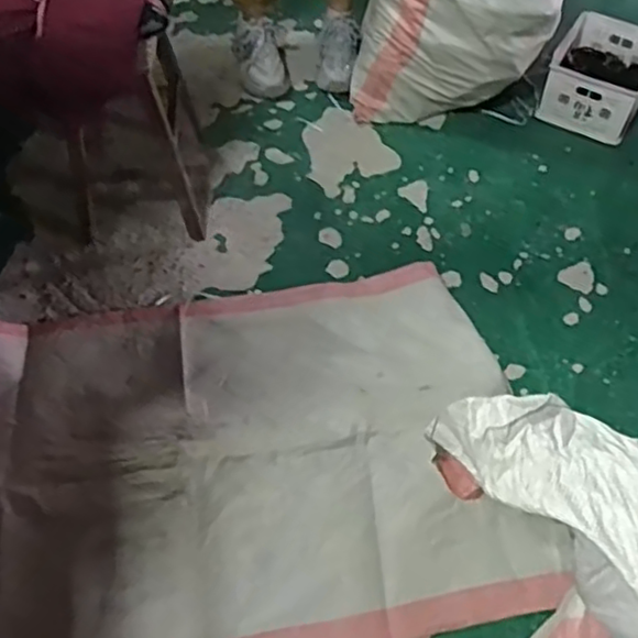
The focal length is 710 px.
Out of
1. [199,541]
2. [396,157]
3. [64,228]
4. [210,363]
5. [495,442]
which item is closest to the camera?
[495,442]

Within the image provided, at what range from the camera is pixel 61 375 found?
4.165 feet

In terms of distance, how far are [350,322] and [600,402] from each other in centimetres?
48.4

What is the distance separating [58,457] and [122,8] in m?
0.729

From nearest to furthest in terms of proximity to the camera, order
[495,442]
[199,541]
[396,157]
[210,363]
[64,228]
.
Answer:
[495,442] < [199,541] < [210,363] < [64,228] < [396,157]

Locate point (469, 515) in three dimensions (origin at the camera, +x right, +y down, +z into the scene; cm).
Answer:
(24.6, 32.2, 114.7)

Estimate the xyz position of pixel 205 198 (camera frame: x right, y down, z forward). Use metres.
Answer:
(-0.236, -0.250, 1.481)

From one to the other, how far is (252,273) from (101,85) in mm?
454

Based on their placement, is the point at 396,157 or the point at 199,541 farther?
the point at 396,157

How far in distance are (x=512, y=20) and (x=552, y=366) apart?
695mm

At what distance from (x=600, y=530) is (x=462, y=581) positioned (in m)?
0.656

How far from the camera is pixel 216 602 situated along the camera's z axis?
1.080 m

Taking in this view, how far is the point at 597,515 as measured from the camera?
0.507 metres

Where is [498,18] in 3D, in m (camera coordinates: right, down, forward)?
(0.362, -0.604, 1.412)

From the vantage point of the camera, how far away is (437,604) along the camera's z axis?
1080mm

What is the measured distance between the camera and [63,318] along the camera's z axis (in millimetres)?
1383

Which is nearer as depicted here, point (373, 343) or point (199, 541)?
point (199, 541)

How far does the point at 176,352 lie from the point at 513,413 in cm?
84.9

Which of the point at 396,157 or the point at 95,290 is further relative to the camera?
the point at 396,157

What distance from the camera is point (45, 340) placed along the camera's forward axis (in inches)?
51.49

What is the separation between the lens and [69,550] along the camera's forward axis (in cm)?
111.8

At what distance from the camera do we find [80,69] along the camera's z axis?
1116mm

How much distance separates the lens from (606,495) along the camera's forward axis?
517 mm
